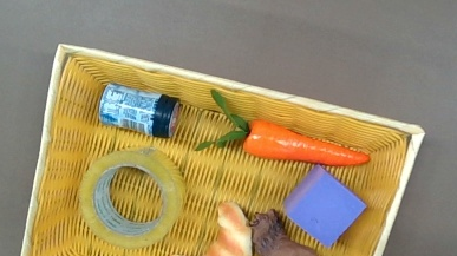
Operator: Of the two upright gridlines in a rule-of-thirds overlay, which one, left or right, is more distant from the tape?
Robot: right
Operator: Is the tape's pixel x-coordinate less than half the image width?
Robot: yes
